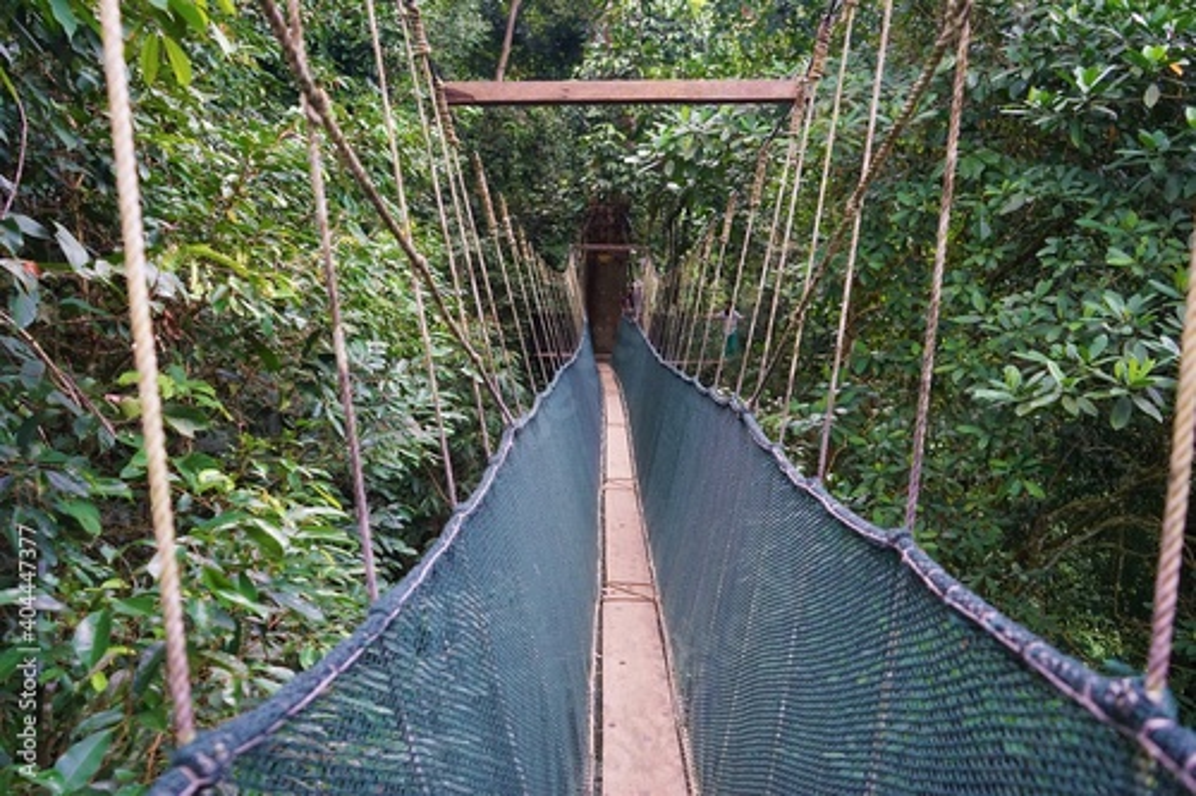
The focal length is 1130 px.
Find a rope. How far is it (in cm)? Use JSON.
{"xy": [441, 199], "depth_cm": 417.9}
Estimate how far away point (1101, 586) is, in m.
4.112
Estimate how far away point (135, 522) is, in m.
3.146
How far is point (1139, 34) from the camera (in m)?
3.557
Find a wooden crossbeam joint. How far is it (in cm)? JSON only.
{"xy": [625, 94], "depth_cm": 499.7}
